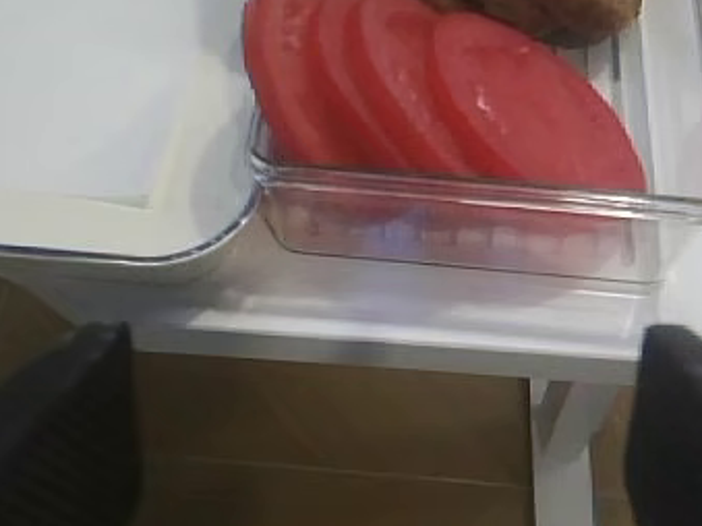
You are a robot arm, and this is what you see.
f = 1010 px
Question: Tell me how much more distant the point at (148, 114) is than the point at (700, 506).
Answer: roughly 23.8 cm

Question: What's the camera's distance to the point at (553, 32)?
Answer: roughly 33.6 cm

Question: How much is the distance from the point at (386, 117) to the point at (332, 475)?
Answer: roughly 93.8 cm

